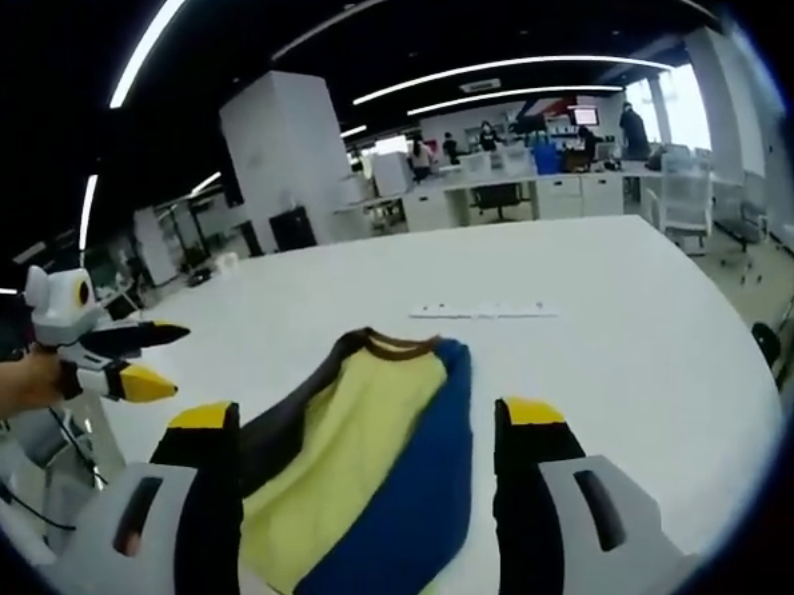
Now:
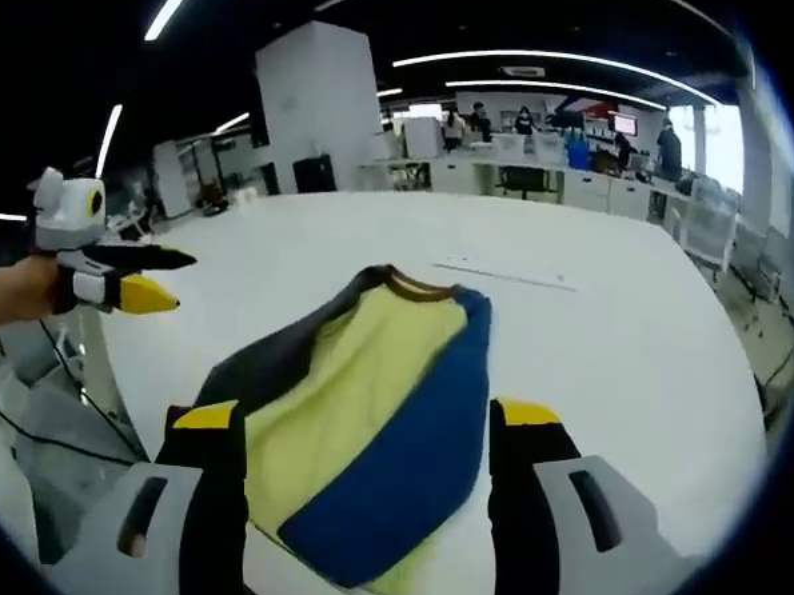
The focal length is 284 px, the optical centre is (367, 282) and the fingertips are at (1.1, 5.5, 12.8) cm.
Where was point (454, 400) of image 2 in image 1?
[441, 457]
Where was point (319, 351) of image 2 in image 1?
[309, 425]
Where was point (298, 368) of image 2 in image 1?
[292, 444]
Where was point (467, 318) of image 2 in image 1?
[447, 371]
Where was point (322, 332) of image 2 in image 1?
[309, 406]
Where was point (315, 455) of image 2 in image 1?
[315, 527]
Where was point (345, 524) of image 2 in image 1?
[350, 581]
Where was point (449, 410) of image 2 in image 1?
[437, 466]
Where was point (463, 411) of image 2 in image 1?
[451, 466]
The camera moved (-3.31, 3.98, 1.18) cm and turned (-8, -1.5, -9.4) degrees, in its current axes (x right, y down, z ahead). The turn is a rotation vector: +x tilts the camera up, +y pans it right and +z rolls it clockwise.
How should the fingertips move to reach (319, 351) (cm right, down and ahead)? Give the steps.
Same point in image 1: (309, 425)
Lens distortion: too large to triangulate
Depth by eye ~ 35.7 cm
Right of the camera ~ -6.2 cm
Down from the camera ~ 9.0 cm
Offset = (right, down, depth) - fingertips = (-6.2, 9.0, 35.7) - (1.1, 5.5, 12.8) = (-7.3, 3.5, 22.9) cm
Between the fingers? no
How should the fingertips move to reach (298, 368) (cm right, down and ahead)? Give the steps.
Same point in image 1: (292, 444)
Lens distortion: too large to triangulate
Depth by eye ~ 33.4 cm
Right of the camera ~ -8.6 cm
Down from the camera ~ 10.8 cm
Offset = (right, down, depth) - fingertips = (-8.6, 10.8, 33.4) - (1.1, 5.5, 12.8) = (-9.7, 5.3, 20.6) cm
Between the fingers? no
